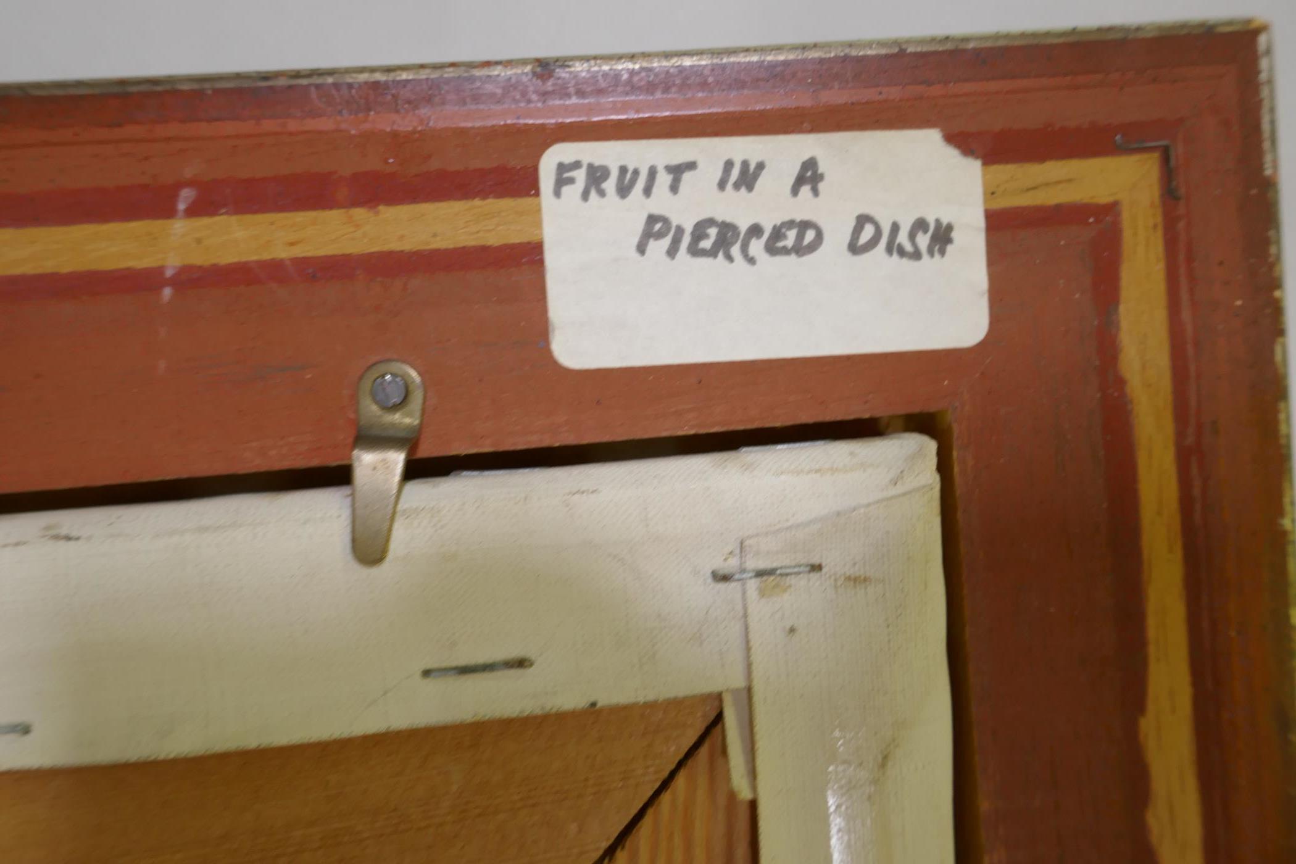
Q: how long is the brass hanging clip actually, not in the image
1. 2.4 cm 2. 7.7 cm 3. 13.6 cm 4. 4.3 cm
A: 1
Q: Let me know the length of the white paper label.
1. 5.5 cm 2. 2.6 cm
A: 1
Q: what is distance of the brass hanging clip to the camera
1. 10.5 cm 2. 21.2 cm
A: 1
